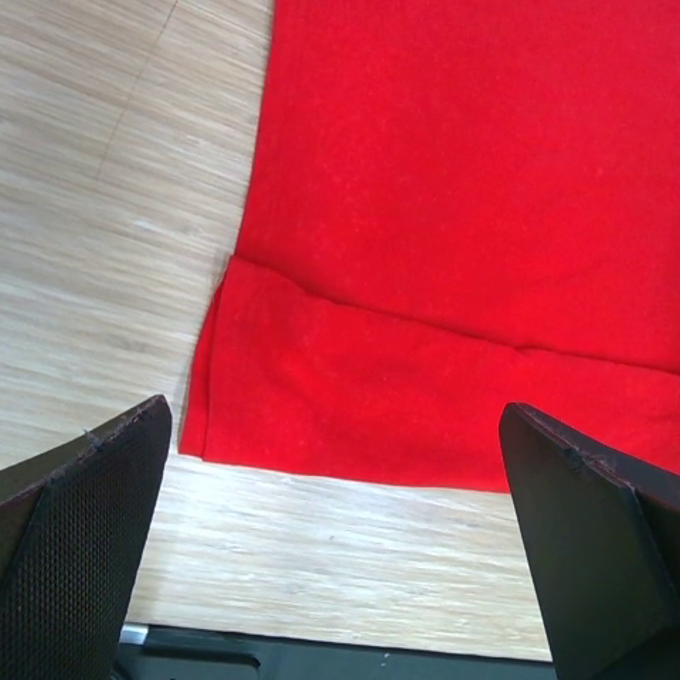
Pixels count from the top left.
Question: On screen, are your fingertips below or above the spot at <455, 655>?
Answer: The fingertips appear above the spot at <455, 655> in the image.

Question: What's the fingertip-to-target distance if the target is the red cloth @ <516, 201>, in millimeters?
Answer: The fingertips are 260 millimeters from the red cloth @ <516, 201>.

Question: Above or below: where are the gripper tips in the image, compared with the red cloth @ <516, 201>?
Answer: The gripper tips appear below the red cloth @ <516, 201> in the image.

